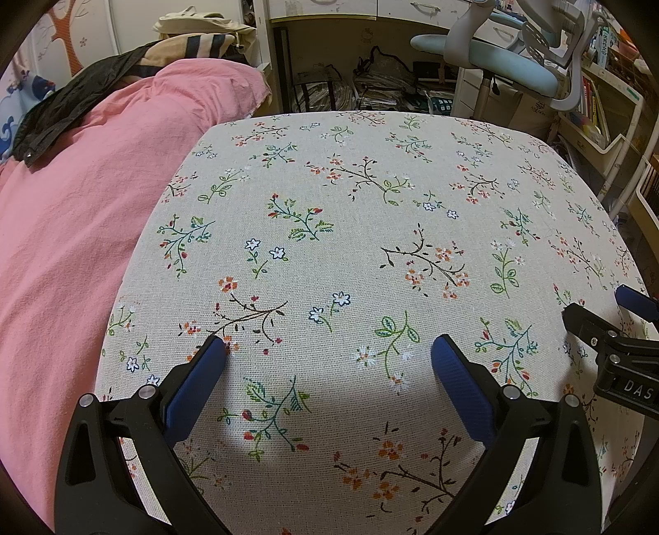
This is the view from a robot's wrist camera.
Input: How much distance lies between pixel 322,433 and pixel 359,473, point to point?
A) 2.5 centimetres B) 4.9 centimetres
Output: A
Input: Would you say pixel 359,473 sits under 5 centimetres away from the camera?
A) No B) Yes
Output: A
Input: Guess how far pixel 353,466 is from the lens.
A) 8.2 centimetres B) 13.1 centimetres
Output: A
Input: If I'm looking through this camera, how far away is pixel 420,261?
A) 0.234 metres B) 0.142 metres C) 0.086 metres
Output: B
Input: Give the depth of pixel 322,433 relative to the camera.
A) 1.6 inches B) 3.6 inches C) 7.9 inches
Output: B
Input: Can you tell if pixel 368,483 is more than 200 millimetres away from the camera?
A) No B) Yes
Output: A
